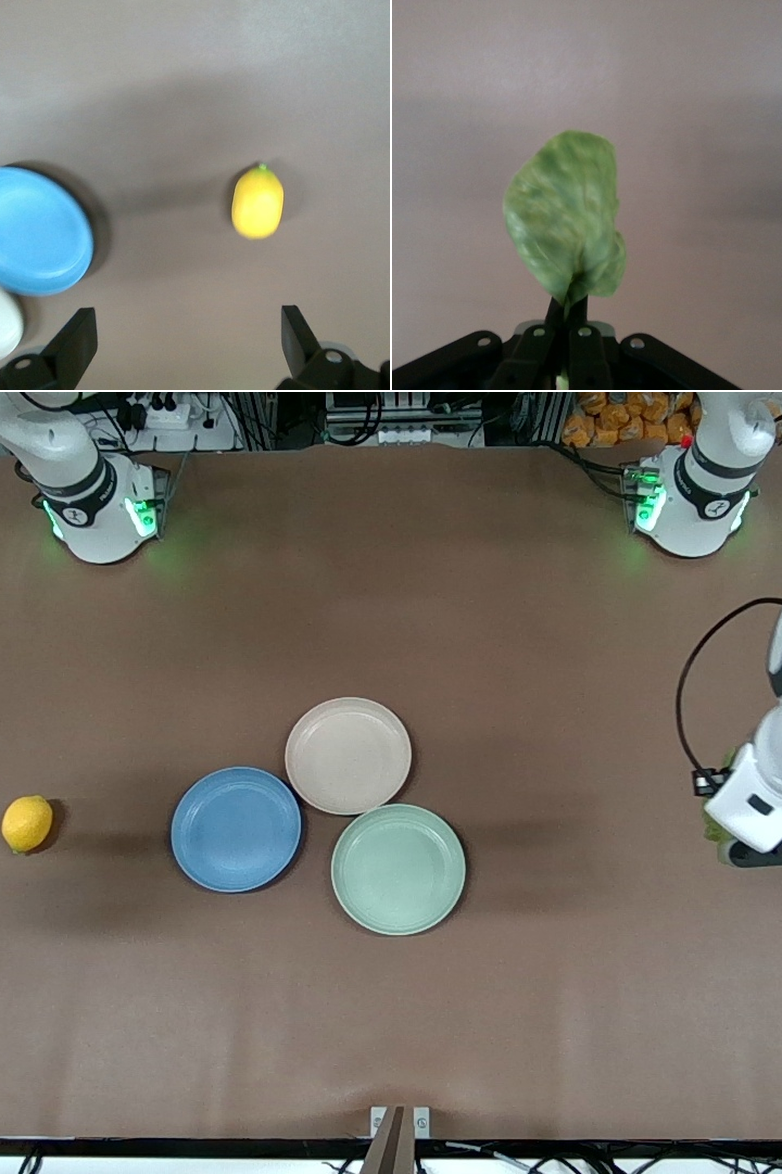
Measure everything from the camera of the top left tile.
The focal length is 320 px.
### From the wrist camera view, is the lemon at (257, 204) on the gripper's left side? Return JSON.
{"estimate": false}

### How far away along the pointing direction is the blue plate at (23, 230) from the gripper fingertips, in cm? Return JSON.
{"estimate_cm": 29}

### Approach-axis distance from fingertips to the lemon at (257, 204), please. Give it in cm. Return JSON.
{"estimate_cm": 19}

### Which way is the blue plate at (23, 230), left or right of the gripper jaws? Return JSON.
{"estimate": "left"}

